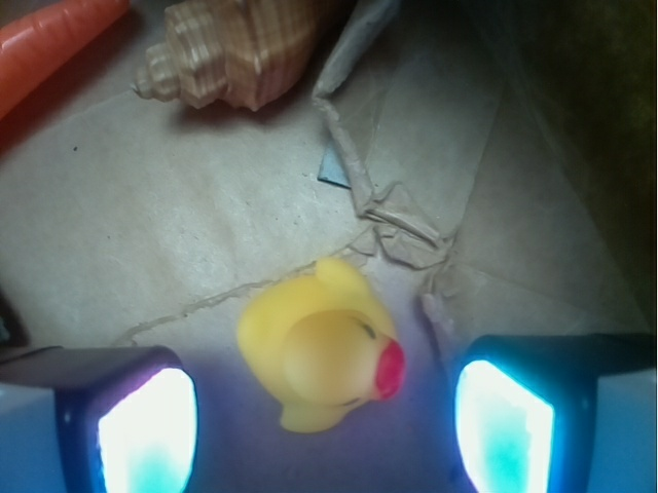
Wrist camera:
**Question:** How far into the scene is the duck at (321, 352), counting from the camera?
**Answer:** Approx. 5.8 cm.

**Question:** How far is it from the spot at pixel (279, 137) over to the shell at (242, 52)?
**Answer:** Approx. 2.4 cm.

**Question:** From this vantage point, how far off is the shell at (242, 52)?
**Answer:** Approx. 6.8 cm.

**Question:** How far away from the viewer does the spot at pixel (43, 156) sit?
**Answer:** Approx. 8.7 cm.

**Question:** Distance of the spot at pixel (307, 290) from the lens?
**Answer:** Approx. 7.0 cm.

